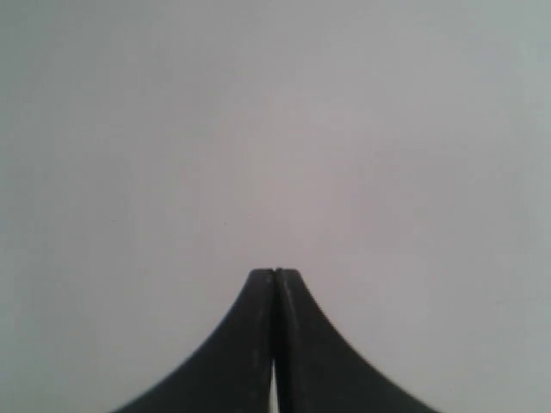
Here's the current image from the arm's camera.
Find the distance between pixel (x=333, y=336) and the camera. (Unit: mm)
82 mm

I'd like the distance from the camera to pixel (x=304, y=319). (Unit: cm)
8.8 cm

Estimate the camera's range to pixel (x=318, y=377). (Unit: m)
0.068 m

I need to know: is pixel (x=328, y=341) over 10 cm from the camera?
no

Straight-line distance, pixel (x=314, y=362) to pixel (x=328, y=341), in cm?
0.8 cm

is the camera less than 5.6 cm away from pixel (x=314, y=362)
no

